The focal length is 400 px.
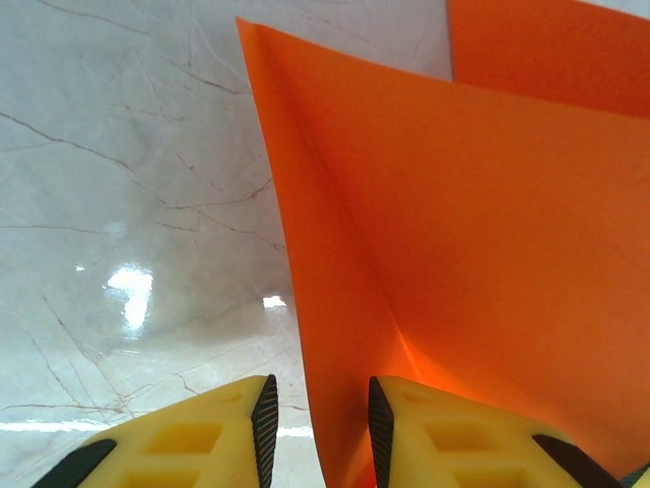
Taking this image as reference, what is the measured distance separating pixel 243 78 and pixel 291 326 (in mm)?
64

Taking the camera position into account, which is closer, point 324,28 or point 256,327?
point 324,28

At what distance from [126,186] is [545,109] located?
102 millimetres

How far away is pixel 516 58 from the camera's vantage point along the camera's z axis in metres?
0.092

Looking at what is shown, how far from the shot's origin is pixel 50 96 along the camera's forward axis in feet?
0.259

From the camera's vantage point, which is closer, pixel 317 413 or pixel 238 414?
pixel 238 414

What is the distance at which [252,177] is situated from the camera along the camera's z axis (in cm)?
9.3

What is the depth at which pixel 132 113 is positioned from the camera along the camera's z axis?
0.272 feet

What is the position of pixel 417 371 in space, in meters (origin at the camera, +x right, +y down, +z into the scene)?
(0.030, 0.038, 0.120)

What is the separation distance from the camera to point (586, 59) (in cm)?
9.4

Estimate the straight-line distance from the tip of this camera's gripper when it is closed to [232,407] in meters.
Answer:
0.026

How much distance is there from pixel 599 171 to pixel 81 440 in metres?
0.160

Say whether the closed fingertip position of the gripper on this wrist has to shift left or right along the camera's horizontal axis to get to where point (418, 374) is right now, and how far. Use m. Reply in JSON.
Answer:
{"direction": "right", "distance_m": 0.029}

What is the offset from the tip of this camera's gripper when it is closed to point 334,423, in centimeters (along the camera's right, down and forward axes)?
(0.3, 0.6, 0.0)

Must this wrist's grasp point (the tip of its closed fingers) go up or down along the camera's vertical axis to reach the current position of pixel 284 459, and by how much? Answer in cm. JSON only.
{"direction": "down", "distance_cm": 3.4}

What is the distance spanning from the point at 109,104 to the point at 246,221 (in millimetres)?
38

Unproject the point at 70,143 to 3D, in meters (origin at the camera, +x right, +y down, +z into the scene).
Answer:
(-0.052, -0.021, 0.083)

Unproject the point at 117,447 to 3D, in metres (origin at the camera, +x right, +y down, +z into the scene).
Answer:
(-0.031, 0.031, 0.061)

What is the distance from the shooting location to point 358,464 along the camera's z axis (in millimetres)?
98

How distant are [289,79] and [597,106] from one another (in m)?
0.078

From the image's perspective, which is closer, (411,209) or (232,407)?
(232,407)

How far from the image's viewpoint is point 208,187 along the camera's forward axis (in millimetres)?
92

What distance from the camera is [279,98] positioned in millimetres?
88

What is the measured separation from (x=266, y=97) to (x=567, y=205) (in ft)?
0.278

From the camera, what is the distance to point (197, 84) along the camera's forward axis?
0.084 meters
